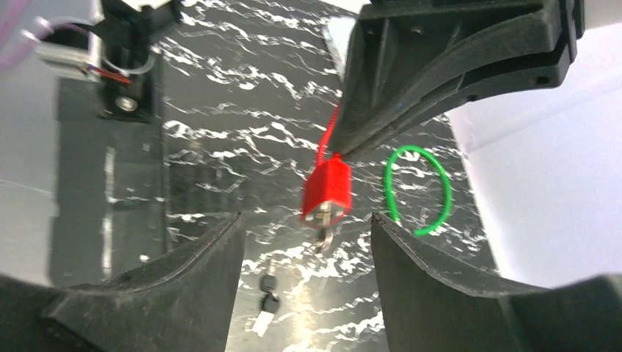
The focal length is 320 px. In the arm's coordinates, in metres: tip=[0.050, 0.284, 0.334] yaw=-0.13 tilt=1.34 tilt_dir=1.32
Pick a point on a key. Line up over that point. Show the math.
Key: pixel (271, 302)
Going straight down, the gripper lands at: (188, 286)
Offset right in the image ≈ 0.111 m
Offset up in the image ≈ -0.017 m
Image right, in the arm's axes = (cos(yaw), sin(yaw)) = (cos(-0.13), sin(-0.13)) = (0.992, -0.130)
Image up, in the arm's axes = (-sin(yaw), cos(yaw)) = (0.130, 0.992)
Move = offset right * image right + offset up * image up = 0.111 * (0.992, -0.130) + (-0.017) * (0.130, 0.992) = (0.108, -0.031) m
Goal = tip + move = (0.050, 0.284) + (0.108, -0.031) = (0.158, 0.253) m
Distance to move = sqrt(0.108^2 + (-0.031)^2) = 0.112 m
Already lined up (within 0.02 m)? 0.112 >= 0.02, so no
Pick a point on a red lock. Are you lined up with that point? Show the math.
Red lock: pixel (327, 198)
Going straight down, the gripper lands at: (188, 286)
Offset right in the image ≈ 0.025 m
Offset up in the image ≈ 0.017 m
Image right, in the arm's axes = (cos(yaw), sin(yaw)) = (cos(-0.13), sin(-0.13)) = (0.992, -0.130)
Image up, in the arm's axes = (-sin(yaw), cos(yaw)) = (0.130, 0.992)
Move = offset right * image right + offset up * image up = 0.025 * (0.992, -0.130) + 0.017 * (0.130, 0.992) = (0.027, 0.014) m
Goal = tip + move = (0.050, 0.284) + (0.027, 0.014) = (0.077, 0.298) m
Distance to move = sqrt(0.027^2 + 0.014^2) = 0.030 m
Lined up (within 0.02 m)? 0.030 >= 0.02, so no
